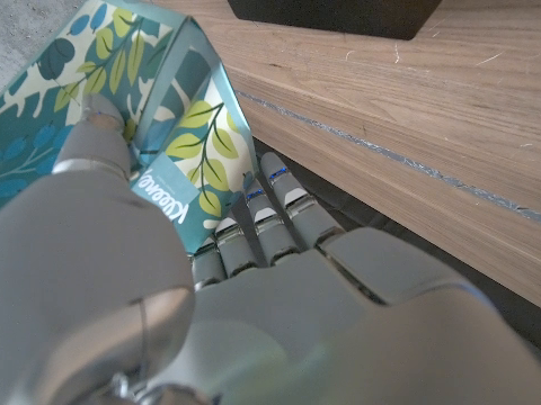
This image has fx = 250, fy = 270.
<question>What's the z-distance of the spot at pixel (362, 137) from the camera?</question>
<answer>I'd say 16.4 in.</answer>
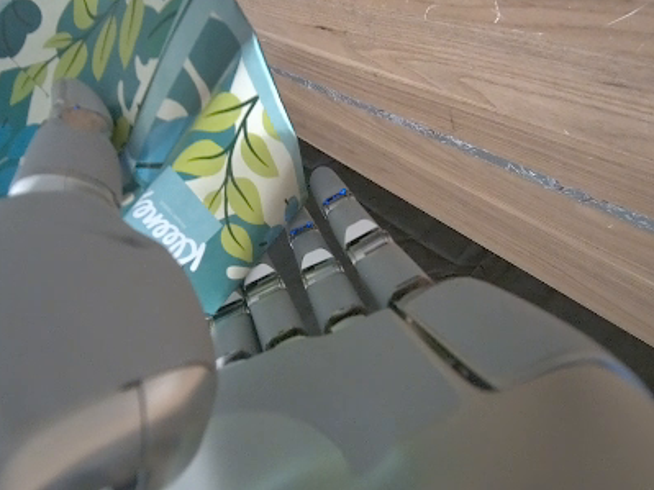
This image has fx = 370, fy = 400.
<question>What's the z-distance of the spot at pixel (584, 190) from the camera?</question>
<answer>I'd say 13.5 in.</answer>
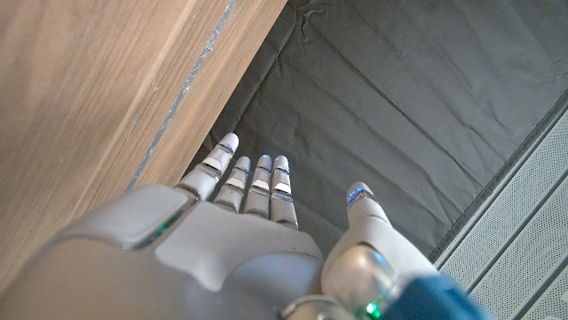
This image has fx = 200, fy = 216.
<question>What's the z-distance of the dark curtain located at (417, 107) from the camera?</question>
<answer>I'd say 22.8 in.</answer>
